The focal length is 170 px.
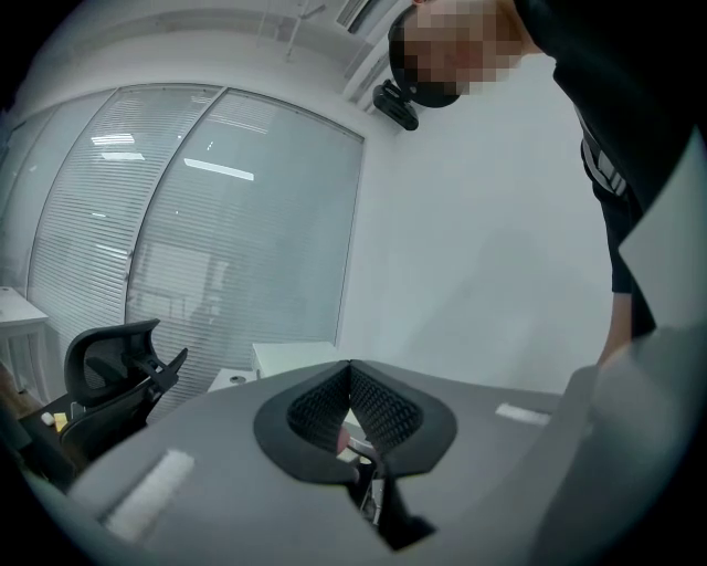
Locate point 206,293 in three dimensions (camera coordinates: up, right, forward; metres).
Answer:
(-0.055, -0.674, 0.616)

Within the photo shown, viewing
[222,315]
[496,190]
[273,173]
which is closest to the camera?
[496,190]

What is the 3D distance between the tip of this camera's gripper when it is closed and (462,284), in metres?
0.707

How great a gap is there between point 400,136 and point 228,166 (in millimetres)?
1353

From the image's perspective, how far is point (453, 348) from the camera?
62.1 centimetres

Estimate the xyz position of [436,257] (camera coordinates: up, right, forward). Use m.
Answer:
(0.123, 0.418, 0.776)

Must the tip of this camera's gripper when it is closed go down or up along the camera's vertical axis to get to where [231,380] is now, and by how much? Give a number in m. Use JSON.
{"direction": "down", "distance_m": 0.361}

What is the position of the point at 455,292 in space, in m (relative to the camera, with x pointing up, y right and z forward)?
(-0.048, 0.450, 0.664)

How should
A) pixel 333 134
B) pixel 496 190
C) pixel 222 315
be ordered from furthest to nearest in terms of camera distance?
pixel 333 134
pixel 222 315
pixel 496 190

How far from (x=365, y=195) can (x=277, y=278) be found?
779 mm

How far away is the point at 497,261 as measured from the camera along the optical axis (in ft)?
1.718

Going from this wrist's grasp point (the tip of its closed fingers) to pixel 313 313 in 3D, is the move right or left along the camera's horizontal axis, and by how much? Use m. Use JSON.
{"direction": "left", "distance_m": 0.224}

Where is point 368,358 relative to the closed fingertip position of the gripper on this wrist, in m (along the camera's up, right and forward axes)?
(-0.454, 0.092, 0.922)

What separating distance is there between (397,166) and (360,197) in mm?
472

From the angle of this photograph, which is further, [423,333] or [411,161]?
[411,161]

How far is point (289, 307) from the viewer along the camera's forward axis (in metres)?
0.815

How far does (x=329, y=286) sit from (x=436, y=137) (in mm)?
1192

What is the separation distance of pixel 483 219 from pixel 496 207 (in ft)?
0.254

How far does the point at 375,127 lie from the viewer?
111.9 cm

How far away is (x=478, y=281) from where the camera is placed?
0.582 m

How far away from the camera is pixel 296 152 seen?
83.1 cm

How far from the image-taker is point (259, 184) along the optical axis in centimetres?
73.7

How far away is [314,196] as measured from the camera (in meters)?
0.888

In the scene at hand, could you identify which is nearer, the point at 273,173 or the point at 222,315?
the point at 222,315

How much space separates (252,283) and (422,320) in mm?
852

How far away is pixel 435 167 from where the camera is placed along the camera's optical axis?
0.826 m

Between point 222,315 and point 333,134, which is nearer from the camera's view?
point 222,315
